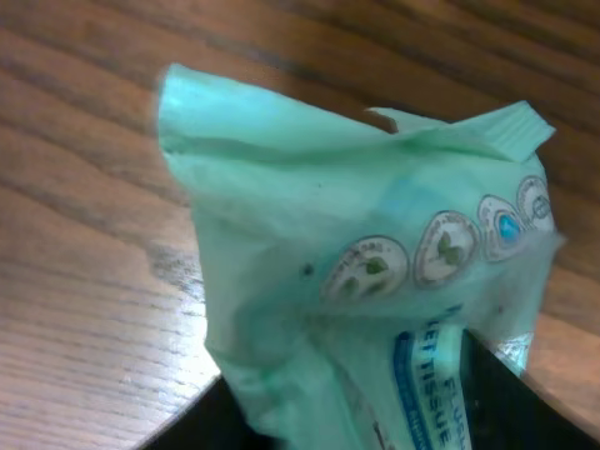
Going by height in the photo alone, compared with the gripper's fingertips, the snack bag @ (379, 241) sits higher.
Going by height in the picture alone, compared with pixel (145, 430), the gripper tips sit higher.
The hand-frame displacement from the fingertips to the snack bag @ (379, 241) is 0.5 centimeters to the right, 3.0 centimeters up and 0.8 centimeters forward.
